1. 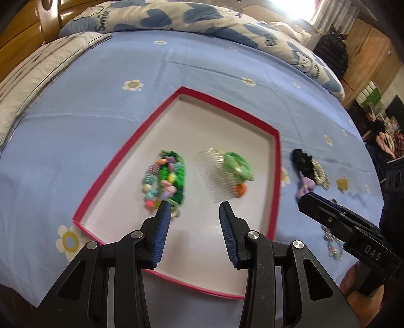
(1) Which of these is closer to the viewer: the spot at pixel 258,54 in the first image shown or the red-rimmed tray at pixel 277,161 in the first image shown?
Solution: red-rimmed tray at pixel 277,161 in the first image shown
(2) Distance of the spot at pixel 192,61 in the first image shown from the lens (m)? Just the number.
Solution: 0.385
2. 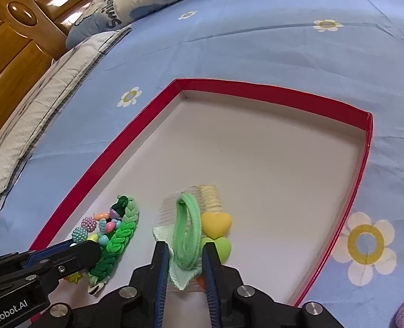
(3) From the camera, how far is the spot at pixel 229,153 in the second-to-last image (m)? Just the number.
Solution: 0.217
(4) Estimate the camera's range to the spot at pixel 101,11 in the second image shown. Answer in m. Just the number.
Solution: 0.652
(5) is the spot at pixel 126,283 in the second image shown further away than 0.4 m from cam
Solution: No.
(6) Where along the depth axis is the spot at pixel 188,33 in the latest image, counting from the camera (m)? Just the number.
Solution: 0.394
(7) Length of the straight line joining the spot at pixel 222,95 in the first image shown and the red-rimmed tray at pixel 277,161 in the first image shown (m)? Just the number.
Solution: 0.192
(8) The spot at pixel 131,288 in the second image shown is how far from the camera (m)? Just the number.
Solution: 0.073
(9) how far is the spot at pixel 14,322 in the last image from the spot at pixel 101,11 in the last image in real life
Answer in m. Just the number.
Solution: 0.922
